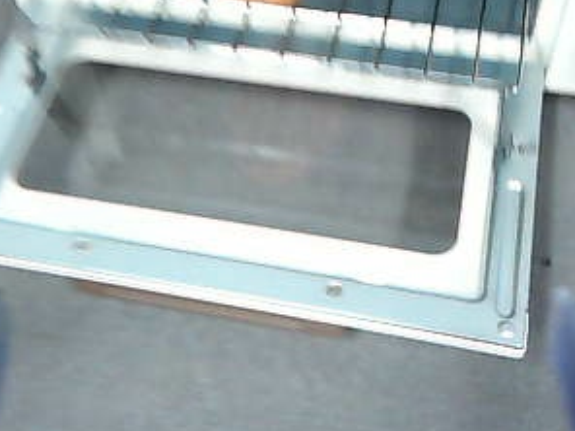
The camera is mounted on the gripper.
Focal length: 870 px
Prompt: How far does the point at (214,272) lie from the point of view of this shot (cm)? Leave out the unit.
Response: 40.5

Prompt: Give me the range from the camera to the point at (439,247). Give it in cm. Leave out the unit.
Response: 45.3

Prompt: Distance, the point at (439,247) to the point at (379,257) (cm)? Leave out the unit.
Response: 6.0

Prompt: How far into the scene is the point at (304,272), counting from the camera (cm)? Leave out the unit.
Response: 40.4

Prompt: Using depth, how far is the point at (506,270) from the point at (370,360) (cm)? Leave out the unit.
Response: 7.8

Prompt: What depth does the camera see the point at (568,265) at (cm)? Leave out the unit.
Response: 44.3

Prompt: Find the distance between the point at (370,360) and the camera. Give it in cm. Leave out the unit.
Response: 42.5

